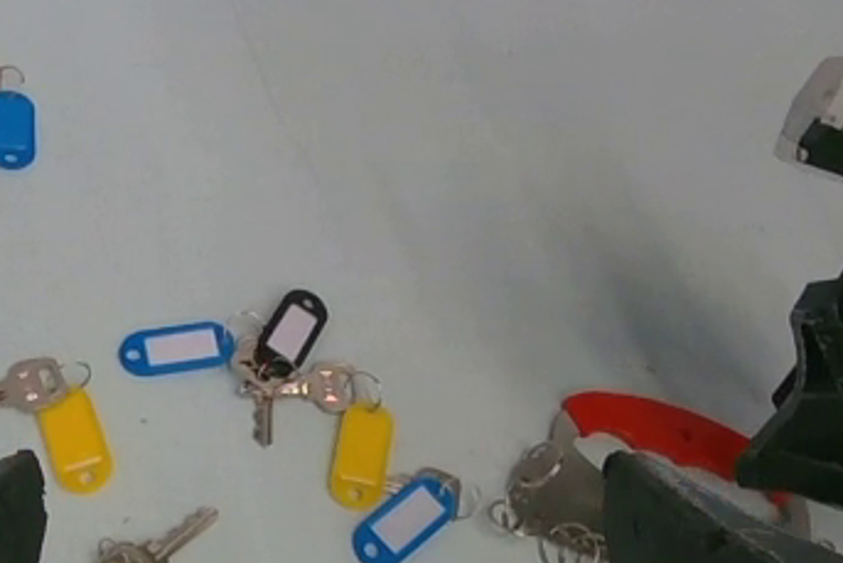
Input: To slip past the black-tagged key at pixel (291,333) without contact, should the gripper travel along the right or left part of the frame?
a) right
b) left
Output: a)
Input: In this frame rotated by 180 degrees, is the black-tagged key at pixel (291,333) to the left or right of the blue-outlined tag at pixel (423,507)?
a) right
b) left
Output: a)
